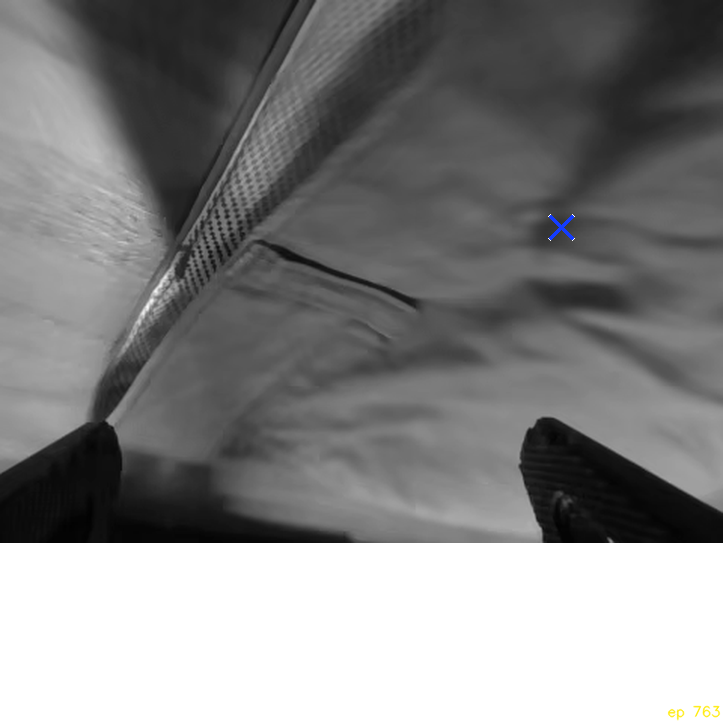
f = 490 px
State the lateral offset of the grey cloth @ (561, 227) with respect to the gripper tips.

56 mm to the right

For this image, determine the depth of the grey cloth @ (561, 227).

Approximately 113 mm

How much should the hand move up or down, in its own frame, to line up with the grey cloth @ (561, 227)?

32 mm up

